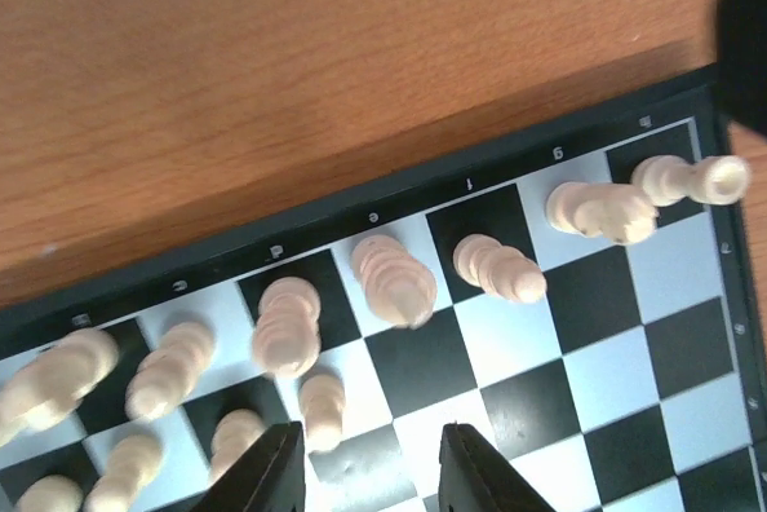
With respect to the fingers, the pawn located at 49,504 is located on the left.
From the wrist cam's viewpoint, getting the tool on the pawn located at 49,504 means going down.
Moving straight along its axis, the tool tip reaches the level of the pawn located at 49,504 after 4 cm.
